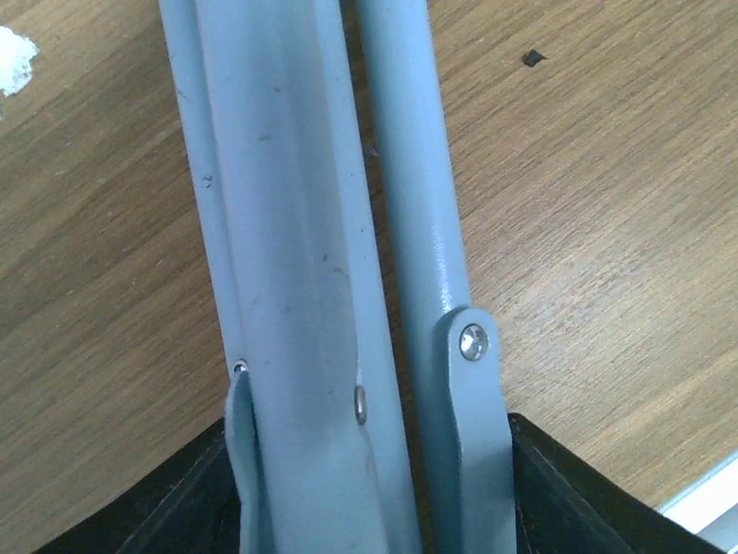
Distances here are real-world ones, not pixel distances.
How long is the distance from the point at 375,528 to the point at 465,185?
70 mm

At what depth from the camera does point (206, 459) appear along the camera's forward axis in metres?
0.07

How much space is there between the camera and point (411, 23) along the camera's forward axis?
3.18 inches

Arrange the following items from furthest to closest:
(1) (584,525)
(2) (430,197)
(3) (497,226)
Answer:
(3) (497,226) → (2) (430,197) → (1) (584,525)

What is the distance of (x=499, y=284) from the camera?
0.334ft

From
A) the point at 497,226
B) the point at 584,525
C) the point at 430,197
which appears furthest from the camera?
the point at 497,226

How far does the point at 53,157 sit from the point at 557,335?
0.390 ft

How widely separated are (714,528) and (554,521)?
69mm

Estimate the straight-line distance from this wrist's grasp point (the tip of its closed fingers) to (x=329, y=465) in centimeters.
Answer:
3.0

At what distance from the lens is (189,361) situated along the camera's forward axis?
0.10 m

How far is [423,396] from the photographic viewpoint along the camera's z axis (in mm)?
85

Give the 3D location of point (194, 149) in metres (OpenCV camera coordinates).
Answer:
(-0.032, -0.025, 0.084)

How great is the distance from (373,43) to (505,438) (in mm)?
75

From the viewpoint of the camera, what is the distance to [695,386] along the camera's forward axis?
104mm

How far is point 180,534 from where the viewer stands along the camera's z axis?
0.07 meters

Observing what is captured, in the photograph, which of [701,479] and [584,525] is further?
[701,479]

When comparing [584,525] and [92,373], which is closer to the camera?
[584,525]

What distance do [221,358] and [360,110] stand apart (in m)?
0.06

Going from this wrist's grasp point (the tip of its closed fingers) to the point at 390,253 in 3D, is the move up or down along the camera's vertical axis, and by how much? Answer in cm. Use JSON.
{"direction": "up", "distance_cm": 4.0}

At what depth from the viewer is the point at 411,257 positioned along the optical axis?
0.08 m

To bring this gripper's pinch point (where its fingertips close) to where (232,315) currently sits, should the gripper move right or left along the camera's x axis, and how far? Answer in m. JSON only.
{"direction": "left", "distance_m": 0.025}

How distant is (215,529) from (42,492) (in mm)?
51

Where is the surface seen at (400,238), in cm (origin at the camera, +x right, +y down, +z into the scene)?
(0.6, -0.8, 8.4)

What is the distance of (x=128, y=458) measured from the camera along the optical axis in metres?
0.10

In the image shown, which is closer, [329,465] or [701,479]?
[329,465]

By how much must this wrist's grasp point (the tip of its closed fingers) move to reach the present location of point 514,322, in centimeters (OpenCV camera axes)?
(3.3, -2.5, 0.7)

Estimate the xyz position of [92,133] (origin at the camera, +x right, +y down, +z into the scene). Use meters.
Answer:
(-0.060, -0.033, 0.098)
